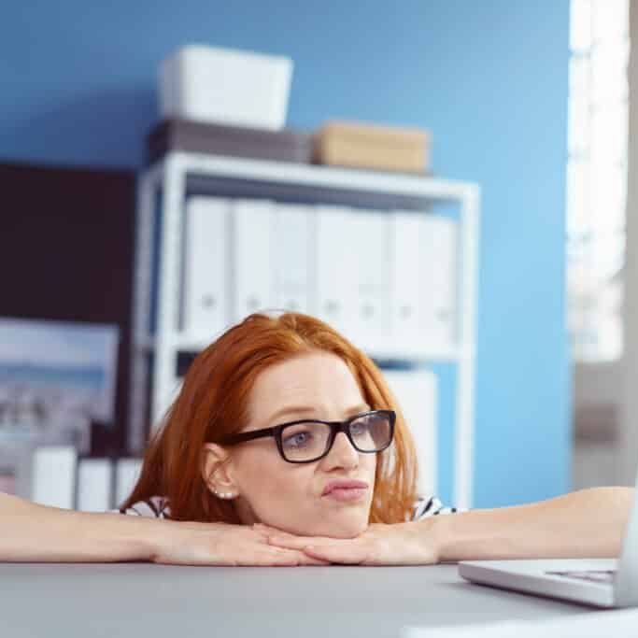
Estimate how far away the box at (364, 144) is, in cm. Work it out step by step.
Opposite edges: (312, 141), (430, 152)
Actual size: about 28.7 cm
Size in pixels = sqrt((430 - 312)^2 + (152 - 141)^2) = 119 px
Focal length: about 1460 px
Depth = focal length * actual size / size in pixels = 1460 * 28.7 / 119 = 352.1 cm
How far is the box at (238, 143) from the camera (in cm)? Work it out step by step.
Opposite edges: (146, 140), (311, 140)
Actual size: about 39.0 cm
Size in pixels = 311 - 146 = 165 px
Depth = focal length * actual size / size in pixels = 1460 * 39.0 / 165 = 345.1 cm
